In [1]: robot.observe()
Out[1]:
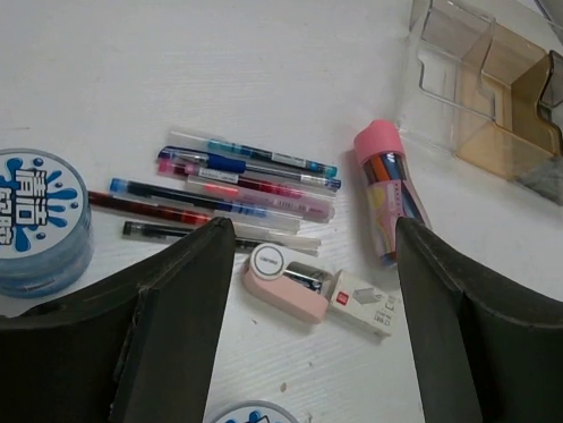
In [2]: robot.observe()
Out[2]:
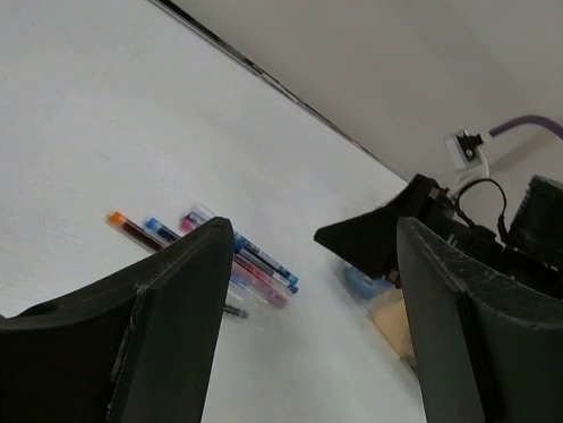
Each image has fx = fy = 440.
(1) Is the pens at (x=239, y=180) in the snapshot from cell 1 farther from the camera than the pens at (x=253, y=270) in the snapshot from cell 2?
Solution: nope
